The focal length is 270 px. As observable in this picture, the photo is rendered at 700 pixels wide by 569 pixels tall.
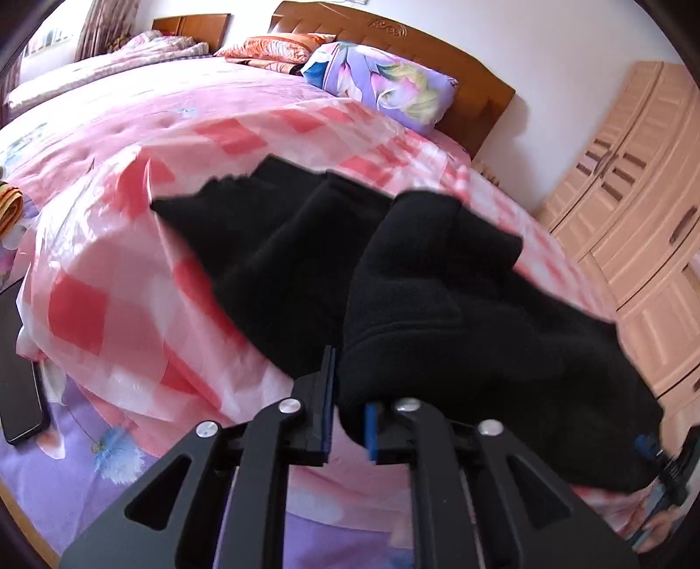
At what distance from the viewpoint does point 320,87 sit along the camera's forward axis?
971mm

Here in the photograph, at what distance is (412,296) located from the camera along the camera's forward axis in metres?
0.11

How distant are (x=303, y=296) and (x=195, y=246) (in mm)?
64

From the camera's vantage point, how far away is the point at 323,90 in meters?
0.96

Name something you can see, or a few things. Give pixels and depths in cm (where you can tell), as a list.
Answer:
- pale wardrobe (634, 175)
- wooden headboard (437, 48)
- black pants (437, 298): 11.2 cm
- bed (245, 131): 21.3 cm

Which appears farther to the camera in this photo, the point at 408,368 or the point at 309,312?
the point at 309,312

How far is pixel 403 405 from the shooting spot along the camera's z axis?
0.254ft

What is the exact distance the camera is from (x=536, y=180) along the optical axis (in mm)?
1406

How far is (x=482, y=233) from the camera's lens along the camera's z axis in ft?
0.55

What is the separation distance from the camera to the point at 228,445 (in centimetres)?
6.3

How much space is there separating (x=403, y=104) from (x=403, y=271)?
1104mm

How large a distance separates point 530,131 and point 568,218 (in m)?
0.63

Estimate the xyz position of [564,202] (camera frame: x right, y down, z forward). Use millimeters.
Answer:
(1328, -530, 1201)

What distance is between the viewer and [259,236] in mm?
139

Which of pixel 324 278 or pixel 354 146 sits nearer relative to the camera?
pixel 324 278

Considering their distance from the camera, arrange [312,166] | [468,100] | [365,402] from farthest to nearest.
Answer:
[468,100]
[312,166]
[365,402]

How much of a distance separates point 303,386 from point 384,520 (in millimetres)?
154

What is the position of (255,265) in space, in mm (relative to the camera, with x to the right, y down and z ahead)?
(-45, -12, 125)
